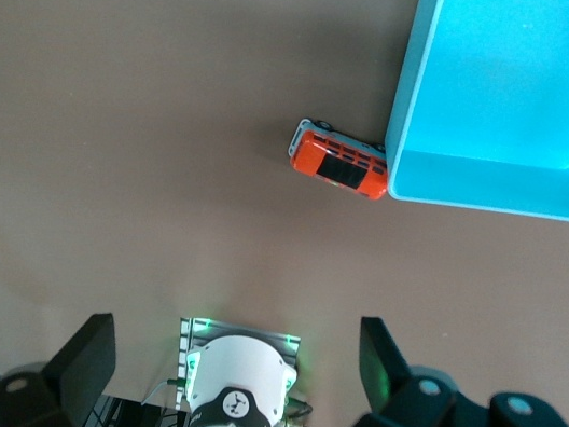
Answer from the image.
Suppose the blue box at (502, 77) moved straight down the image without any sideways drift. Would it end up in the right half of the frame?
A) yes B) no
A

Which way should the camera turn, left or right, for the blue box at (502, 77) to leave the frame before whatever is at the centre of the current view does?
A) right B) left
B

